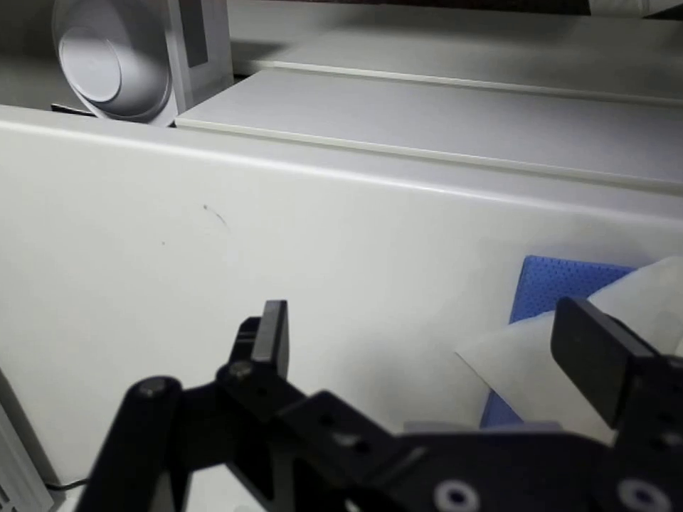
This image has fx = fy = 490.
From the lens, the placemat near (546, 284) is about 27 centimeters away.
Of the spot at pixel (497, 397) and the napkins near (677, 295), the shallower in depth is the napkins near (677, 295).
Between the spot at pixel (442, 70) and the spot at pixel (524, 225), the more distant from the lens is the spot at pixel (442, 70).
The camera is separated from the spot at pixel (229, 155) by 30 centimeters.
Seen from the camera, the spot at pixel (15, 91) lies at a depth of 56 centimeters.
